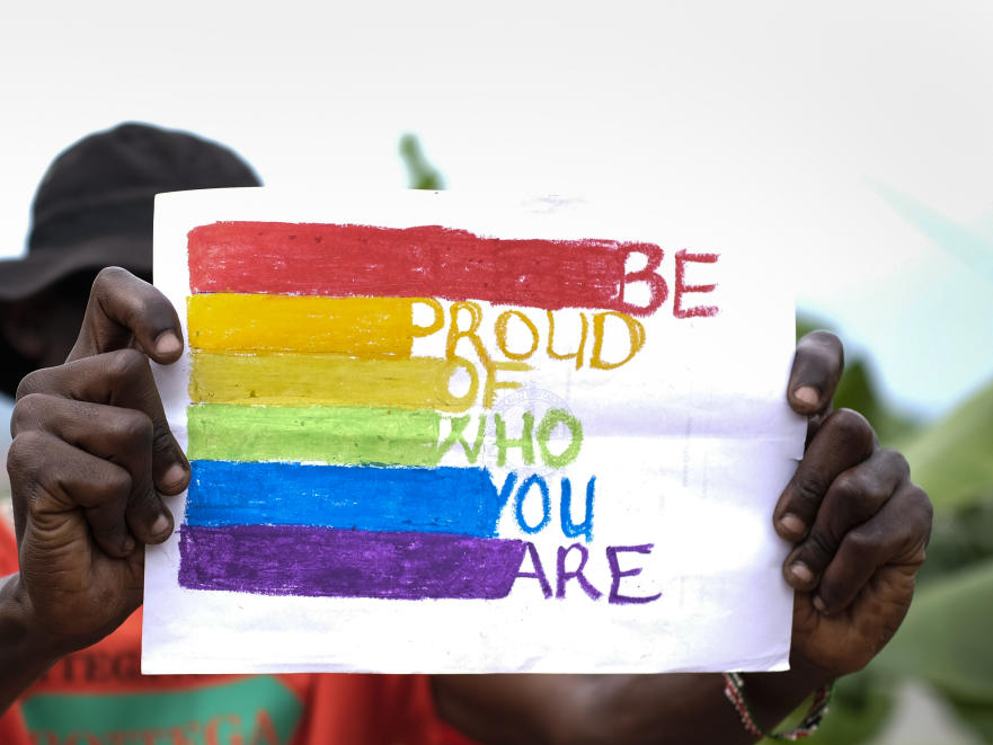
The white paper sign at pixel (468, 436): how wide? No need to be exact. Reply in plain English.
=> I'd say 301 millimeters.
i need the depth for the white paper sign at pixel (468, 436)
No need to be exact. Reply in plain English.
=> The depth is 861 millimeters.
Find the distance between the black bucket hat and the camera. No need to be exact. Reply in plain English.
=> Estimated at 1106 millimeters.
